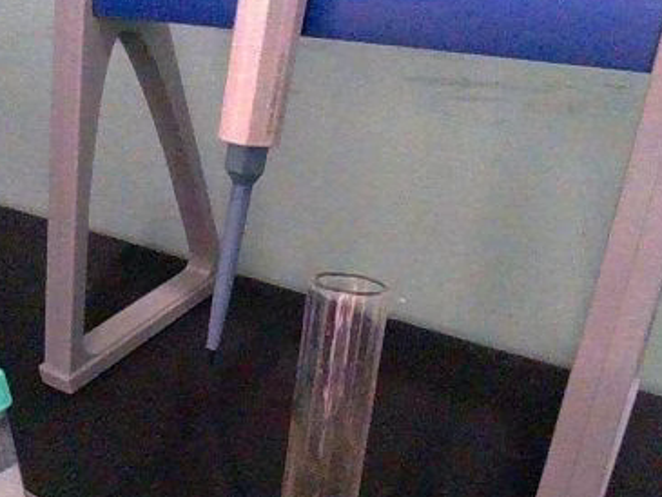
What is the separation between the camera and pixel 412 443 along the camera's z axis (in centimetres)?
37.9

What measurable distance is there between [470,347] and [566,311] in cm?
6.2

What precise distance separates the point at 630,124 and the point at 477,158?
0.264 ft

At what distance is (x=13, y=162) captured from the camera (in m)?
0.63

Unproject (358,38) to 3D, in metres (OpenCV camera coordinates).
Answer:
(0.010, -0.083, 0.296)

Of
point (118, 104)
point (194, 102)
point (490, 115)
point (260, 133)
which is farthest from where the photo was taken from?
point (118, 104)

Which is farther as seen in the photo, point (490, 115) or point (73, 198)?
point (490, 115)

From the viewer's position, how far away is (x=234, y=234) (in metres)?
0.32

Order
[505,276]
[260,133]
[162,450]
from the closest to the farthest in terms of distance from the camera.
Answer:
[260,133] → [162,450] → [505,276]

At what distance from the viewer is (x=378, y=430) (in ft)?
1.27

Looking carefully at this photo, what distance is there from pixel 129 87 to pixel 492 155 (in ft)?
0.89

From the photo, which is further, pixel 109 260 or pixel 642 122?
pixel 109 260

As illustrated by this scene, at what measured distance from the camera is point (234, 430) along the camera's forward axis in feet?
1.25

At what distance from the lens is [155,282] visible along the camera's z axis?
1.731ft

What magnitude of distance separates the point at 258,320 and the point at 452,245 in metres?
0.14

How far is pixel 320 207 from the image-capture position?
1.605 ft

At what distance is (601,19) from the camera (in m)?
0.26

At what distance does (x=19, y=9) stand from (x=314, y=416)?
519 millimetres

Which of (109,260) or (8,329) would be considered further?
(109,260)

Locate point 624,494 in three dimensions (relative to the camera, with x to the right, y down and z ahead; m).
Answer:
(0.142, 0.119, 0.350)

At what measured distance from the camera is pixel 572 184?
16.11 inches

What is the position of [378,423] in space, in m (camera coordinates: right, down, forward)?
(0.026, 0.097, 0.392)

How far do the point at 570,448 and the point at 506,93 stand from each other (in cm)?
20.5
